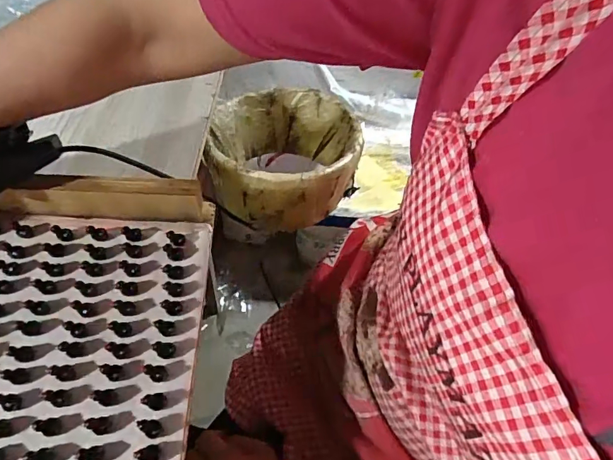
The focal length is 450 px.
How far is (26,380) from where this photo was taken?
1.041 feet

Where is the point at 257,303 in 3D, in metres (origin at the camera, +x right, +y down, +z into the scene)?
(-0.123, 0.179, 1.117)

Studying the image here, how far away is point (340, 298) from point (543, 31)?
31.8 cm

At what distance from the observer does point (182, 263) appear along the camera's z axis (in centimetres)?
37.5

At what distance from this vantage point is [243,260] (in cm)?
114.1

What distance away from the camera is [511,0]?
19.4 cm

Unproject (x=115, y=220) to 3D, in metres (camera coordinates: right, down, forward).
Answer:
(-0.171, -0.008, 0.391)

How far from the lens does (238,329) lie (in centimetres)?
107.9

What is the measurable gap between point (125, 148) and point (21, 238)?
0.137 meters

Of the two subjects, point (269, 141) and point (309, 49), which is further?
point (269, 141)

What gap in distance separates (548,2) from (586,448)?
176 millimetres

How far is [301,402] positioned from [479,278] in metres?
0.309

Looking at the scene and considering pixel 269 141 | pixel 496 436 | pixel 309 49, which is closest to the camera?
pixel 496 436

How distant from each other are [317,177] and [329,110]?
143mm

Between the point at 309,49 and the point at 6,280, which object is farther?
the point at 6,280

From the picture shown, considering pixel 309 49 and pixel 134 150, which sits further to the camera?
pixel 134 150

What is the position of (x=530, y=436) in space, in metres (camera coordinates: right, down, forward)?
(0.095, 0.088, 0.208)

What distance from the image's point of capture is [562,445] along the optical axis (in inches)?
7.68

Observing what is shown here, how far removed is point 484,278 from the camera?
0.222m

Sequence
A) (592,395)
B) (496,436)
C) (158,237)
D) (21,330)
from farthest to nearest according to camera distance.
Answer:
(158,237)
(21,330)
(496,436)
(592,395)

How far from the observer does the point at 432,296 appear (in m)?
0.258

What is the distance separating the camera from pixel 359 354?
0.426 meters

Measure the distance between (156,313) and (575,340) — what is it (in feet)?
0.910
